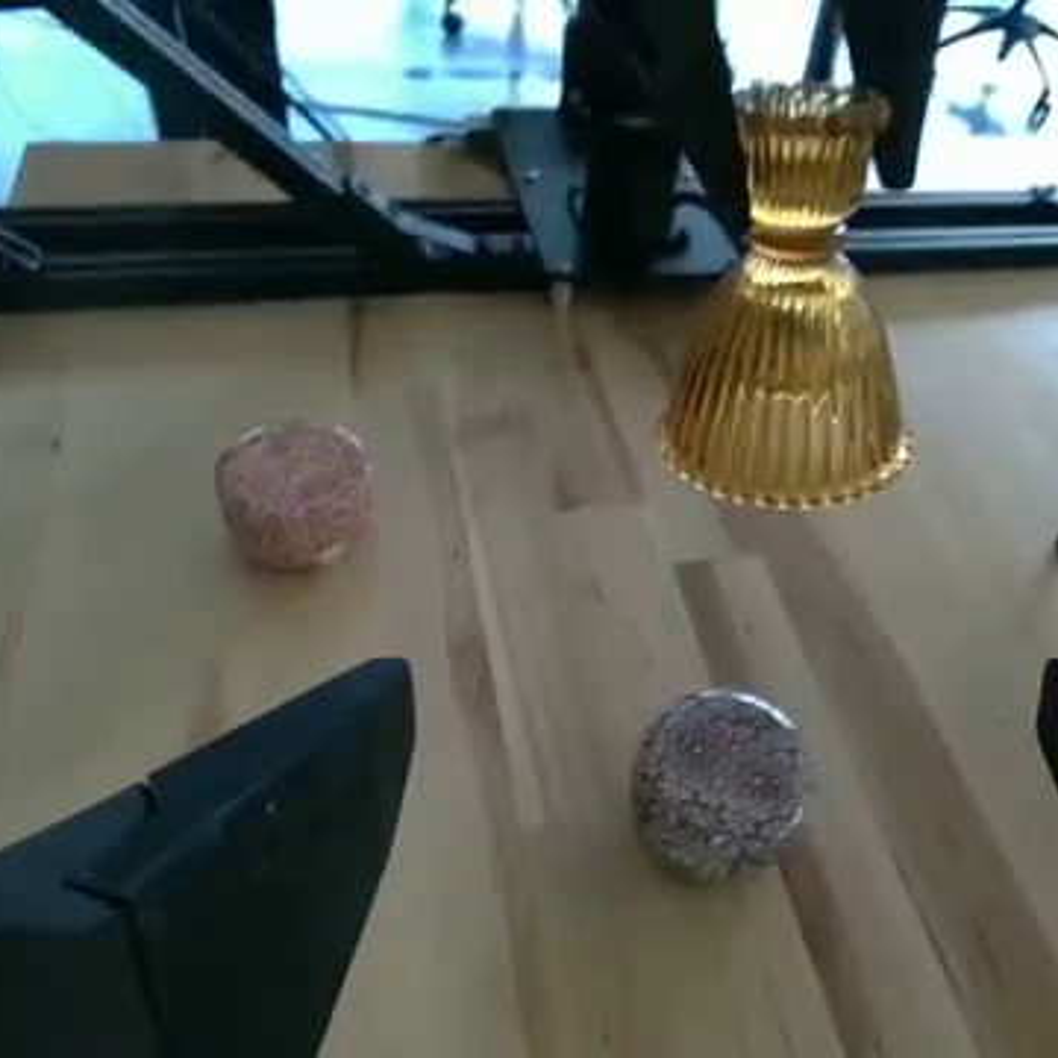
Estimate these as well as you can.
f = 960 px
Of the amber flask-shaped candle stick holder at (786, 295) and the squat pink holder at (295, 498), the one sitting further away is the squat pink holder.
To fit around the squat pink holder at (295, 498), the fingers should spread 2.3 in.
